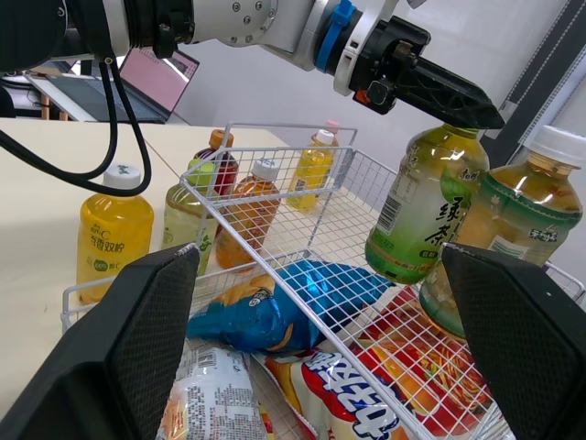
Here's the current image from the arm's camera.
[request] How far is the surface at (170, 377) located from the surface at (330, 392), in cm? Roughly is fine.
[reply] 23 centimeters.
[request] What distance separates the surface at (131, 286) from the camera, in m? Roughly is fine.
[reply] 0.07 meters.
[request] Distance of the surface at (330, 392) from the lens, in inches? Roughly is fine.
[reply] 11 inches.
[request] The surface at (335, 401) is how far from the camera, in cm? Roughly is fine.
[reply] 27 centimeters.
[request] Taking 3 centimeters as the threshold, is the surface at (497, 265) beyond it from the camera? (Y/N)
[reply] Y.
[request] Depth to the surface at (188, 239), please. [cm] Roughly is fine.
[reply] 38 centimeters.
